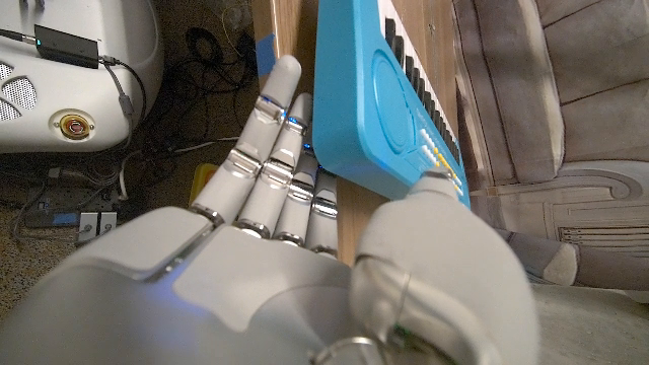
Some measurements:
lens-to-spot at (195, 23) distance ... 37.0 inches.
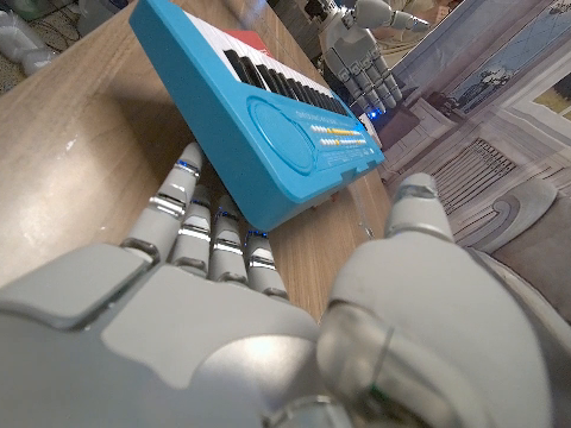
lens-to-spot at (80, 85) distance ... 7.0 inches.
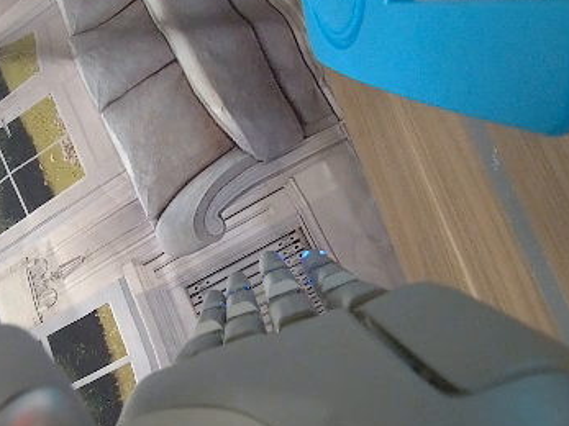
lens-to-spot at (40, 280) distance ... 20.9 inches.
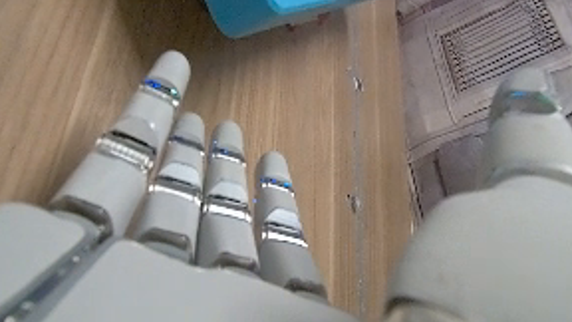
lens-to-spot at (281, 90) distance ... 15.4 inches.
